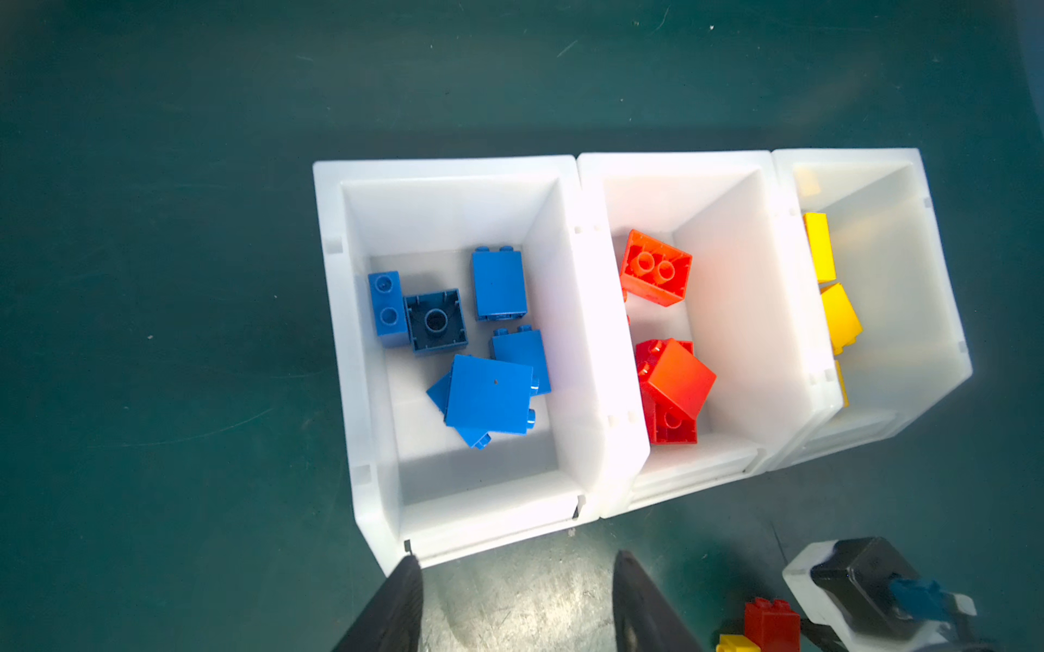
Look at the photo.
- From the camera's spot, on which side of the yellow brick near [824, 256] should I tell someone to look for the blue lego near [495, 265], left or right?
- Left.
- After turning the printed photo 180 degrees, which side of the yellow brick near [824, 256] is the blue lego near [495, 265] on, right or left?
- Right.
